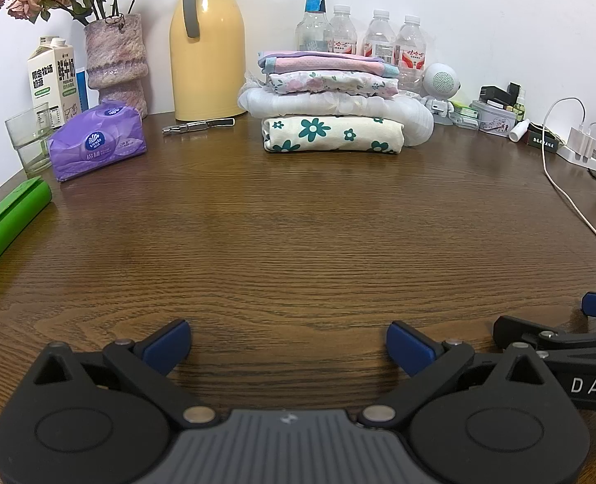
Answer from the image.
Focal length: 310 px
- I'm trying to tell which is farther from the camera, the surface at x=166, y=28 or the surface at x=365, y=157.
- the surface at x=166, y=28
- From the surface at x=410, y=21, how far is the surface at x=195, y=207? Say it as you would aloud.
- five hundred sixty-six millimetres
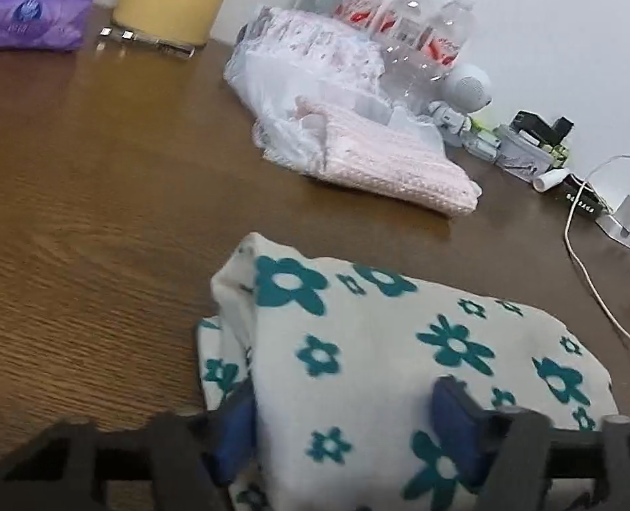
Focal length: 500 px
- I'm trying to tell which is farther from the camera, the surface at x=50, y=147 or the surface at x=125, y=20.
- the surface at x=125, y=20
- From the surface at x=444, y=262, how far is the surface at x=595, y=69? Say it as you would aloud.
- six hundred twenty-five millimetres
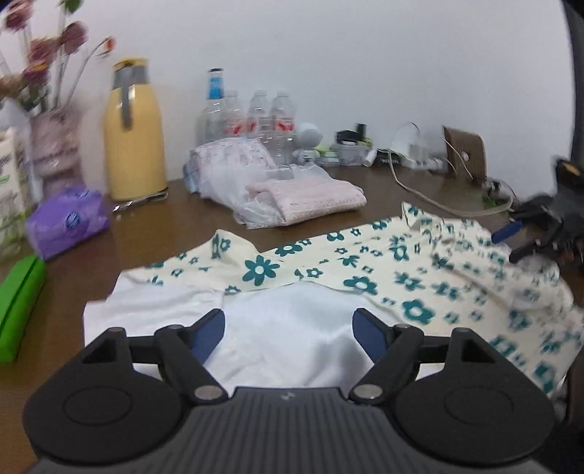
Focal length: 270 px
- I'm trying to tell which is farther from the camera, the surface at x=384, y=173 or the surface at x=137, y=95.
- the surface at x=384, y=173
- From the surface at x=137, y=95, how far is the surface at x=211, y=119? Say it as you would aloud.
- one hundred seventy-nine millimetres
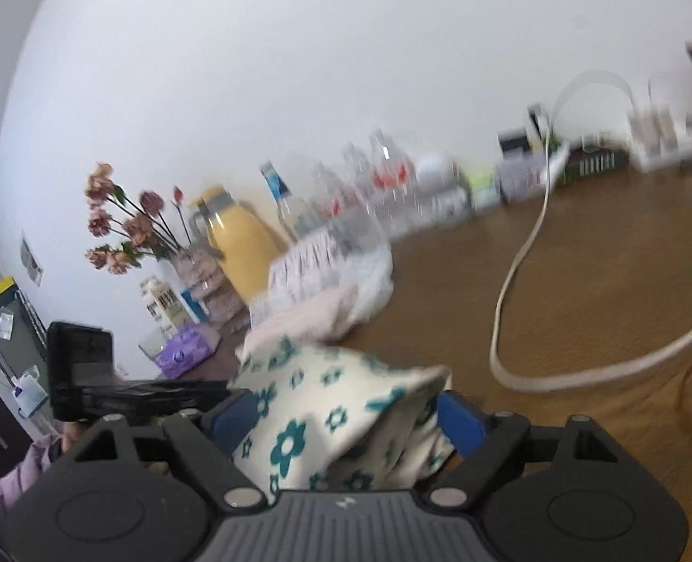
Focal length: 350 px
- I'm trying to tell which is farther from the camera, the surface at x=369, y=122 or the surface at x=81, y=389.
- the surface at x=369, y=122
- From the surface at x=81, y=389, how far is the surface at x=369, y=122? Say it as you would aloud.
- six hundred forty millimetres
